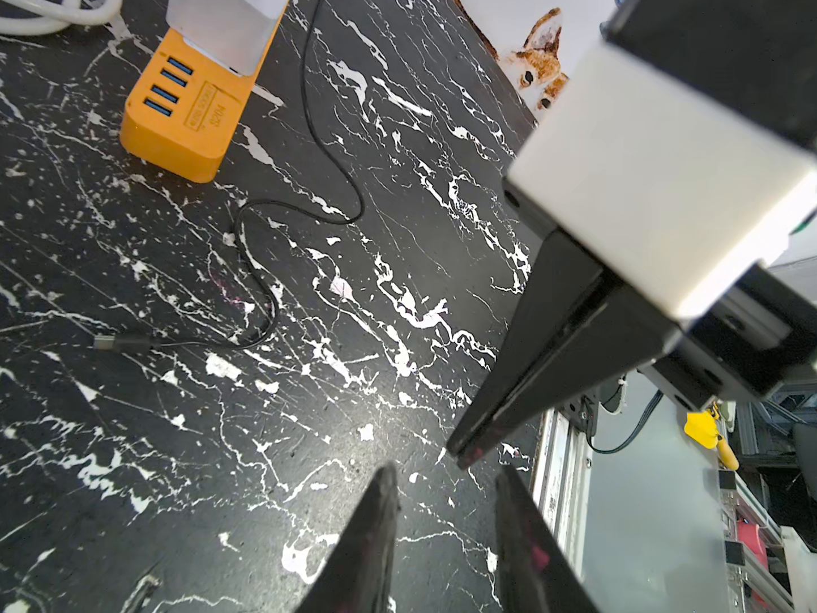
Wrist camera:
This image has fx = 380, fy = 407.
Q1. How much up or down, in gripper terms, separates the jaws' aim from the white adapter near 225,3? A rough figure will do.
A1. Estimate: 117 mm up.

Q2. Specify the displacement of the fingertips to the orange power strip near 176,116, resolved along the gripper's left-right, up-down and forward-back axes. A rough figure will do.
A2. Roughly 153 mm to the left, 64 mm up and 165 mm forward.

Q3. What direction, left or right, puts the gripper in line with the white adapter near 225,3?
A3. My answer: left.

